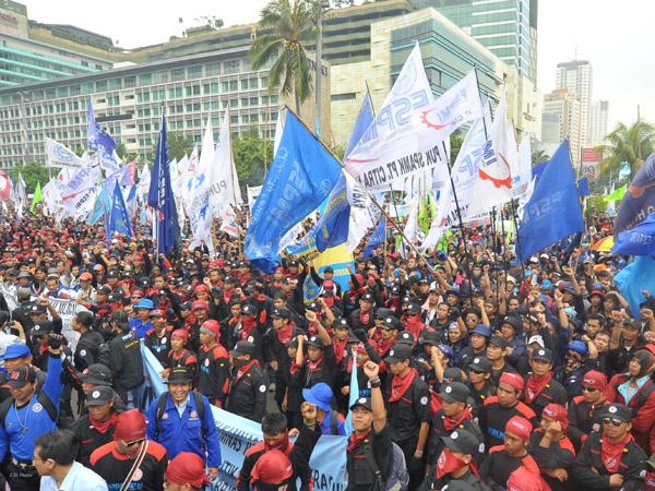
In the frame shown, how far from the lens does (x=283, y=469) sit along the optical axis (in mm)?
3928

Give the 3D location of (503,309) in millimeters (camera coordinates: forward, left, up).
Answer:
(8227, -2872, -1040)

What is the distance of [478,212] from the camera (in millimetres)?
7812

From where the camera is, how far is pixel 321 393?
4.33 metres

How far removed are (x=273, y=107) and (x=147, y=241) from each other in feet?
209

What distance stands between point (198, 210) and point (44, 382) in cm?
797

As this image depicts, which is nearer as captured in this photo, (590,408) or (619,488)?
(619,488)

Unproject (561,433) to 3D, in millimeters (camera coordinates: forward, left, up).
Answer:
(4230, -1961, -1577)

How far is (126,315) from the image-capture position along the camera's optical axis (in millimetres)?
6820

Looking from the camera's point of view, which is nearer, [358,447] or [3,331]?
[358,447]

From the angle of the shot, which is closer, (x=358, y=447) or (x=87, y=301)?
(x=358, y=447)

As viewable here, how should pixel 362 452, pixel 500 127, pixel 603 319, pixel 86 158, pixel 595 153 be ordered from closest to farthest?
1. pixel 362 452
2. pixel 603 319
3. pixel 500 127
4. pixel 86 158
5. pixel 595 153

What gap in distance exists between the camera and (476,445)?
3660mm

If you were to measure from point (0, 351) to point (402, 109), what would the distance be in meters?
6.30

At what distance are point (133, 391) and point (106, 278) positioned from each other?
5128 millimetres

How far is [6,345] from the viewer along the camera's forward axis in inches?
250

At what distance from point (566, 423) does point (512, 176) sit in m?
4.94

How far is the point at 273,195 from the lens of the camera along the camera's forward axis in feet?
25.5

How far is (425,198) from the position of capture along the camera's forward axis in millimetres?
14898

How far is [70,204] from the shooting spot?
1872 centimetres

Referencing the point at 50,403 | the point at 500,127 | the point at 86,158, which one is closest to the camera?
the point at 50,403

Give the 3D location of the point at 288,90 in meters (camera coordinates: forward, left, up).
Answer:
(26.44, 2.03, 8.14)

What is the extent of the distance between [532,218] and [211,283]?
6.38m
